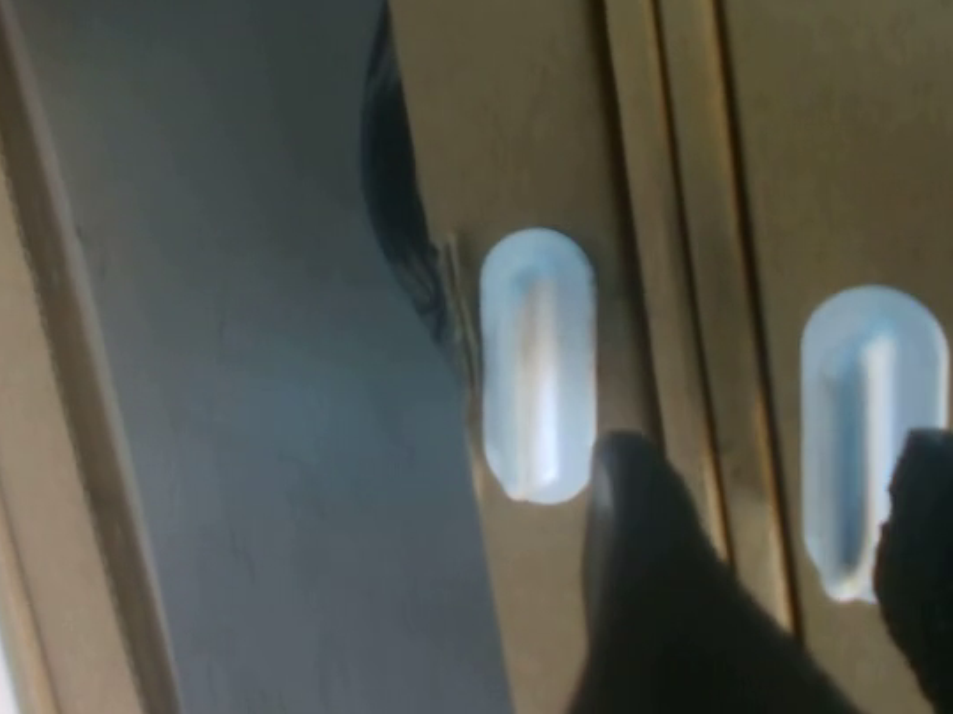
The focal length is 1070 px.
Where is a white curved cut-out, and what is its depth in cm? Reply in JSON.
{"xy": [872, 350], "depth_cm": 12.0}
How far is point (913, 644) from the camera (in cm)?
11.3
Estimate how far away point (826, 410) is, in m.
0.124
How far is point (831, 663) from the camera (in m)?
0.135
